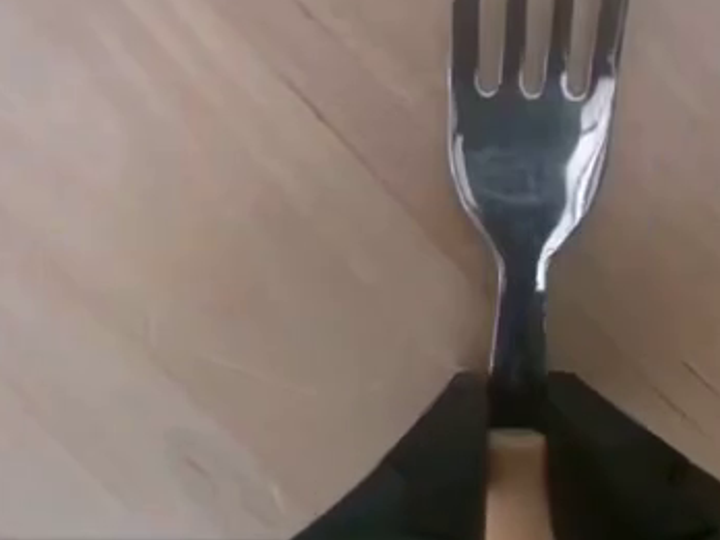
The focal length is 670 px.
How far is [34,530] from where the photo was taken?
0.12 meters

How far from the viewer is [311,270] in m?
0.10

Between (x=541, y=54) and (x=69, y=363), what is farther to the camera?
(x=69, y=363)

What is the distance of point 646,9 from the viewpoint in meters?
0.09

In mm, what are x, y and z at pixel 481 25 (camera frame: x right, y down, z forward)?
(16, -33, 90)

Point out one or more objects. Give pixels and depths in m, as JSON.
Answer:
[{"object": "silver metal fork", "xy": [518, 147], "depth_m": 0.092}]

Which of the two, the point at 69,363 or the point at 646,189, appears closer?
the point at 646,189

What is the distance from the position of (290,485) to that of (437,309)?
38 mm

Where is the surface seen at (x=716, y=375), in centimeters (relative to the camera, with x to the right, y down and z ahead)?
(5.3, 1.6, 9.3)

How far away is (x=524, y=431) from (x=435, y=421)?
0.02 m

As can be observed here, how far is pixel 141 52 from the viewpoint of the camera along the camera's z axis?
0.324 feet

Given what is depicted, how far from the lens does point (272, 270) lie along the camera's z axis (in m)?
0.10

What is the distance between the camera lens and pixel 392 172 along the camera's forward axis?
0.10 m

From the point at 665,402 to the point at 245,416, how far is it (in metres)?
0.06

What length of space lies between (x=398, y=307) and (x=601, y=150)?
37 millimetres

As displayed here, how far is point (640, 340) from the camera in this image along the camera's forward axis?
0.09m

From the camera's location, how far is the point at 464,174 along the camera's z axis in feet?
0.31
